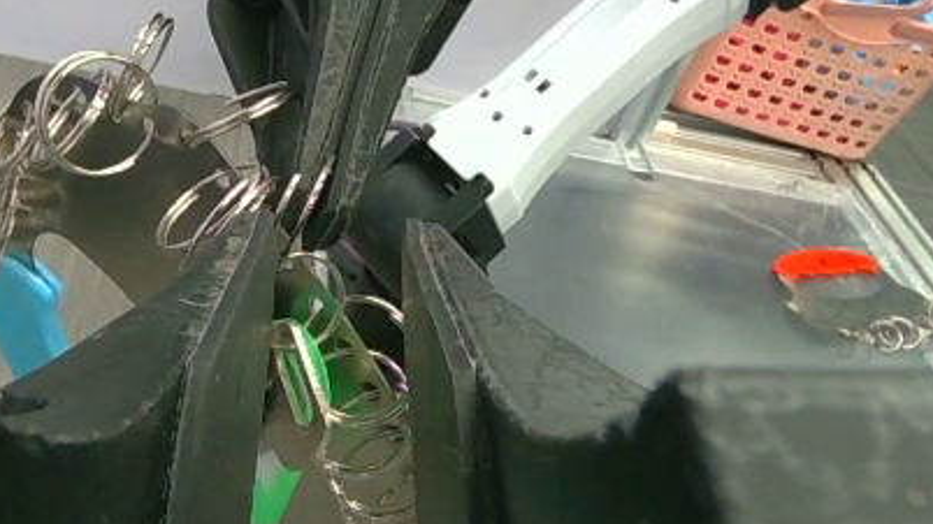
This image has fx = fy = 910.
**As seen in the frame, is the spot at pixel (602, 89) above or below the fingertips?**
above

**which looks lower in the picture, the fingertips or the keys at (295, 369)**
the keys at (295, 369)

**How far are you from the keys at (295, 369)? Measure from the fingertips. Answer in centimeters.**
2.9

